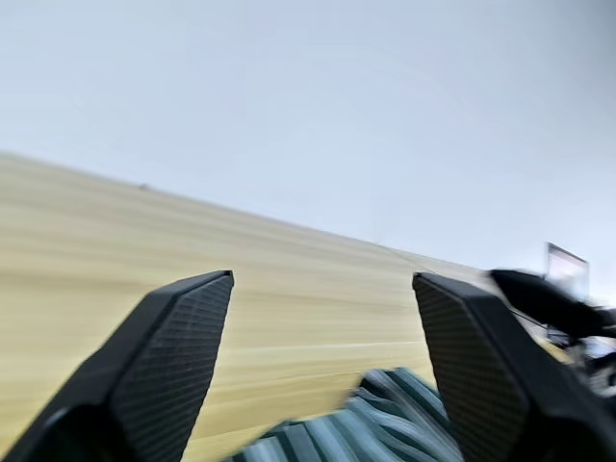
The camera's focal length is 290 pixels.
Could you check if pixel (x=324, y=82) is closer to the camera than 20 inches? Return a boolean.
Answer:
False
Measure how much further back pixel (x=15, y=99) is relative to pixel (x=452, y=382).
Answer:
15.0 inches.
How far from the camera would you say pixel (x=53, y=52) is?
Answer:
17.6 inches.
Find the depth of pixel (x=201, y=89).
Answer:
21.8 inches.
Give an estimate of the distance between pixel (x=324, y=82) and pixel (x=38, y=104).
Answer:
20.4 inches.
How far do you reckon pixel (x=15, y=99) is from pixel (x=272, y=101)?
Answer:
16.7 inches.
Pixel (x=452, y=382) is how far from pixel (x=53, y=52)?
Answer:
26.6 inches.
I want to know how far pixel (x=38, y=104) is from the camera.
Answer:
18.4 inches.
